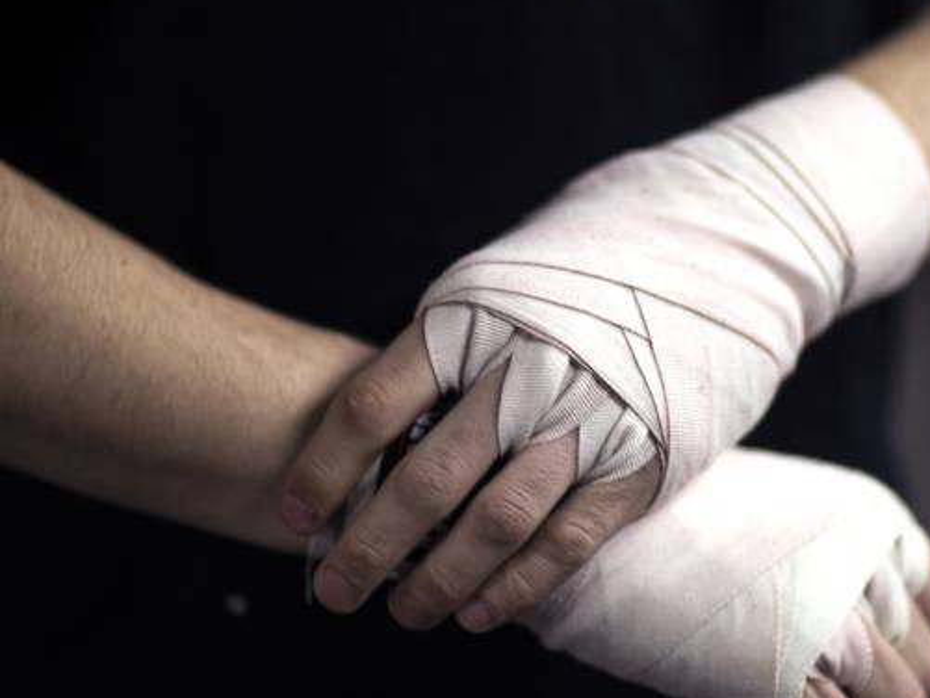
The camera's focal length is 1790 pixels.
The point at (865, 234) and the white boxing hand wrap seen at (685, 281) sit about 7 cm from each other.
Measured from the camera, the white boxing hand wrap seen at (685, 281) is 48 cm away.
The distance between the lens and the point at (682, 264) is 49 cm.
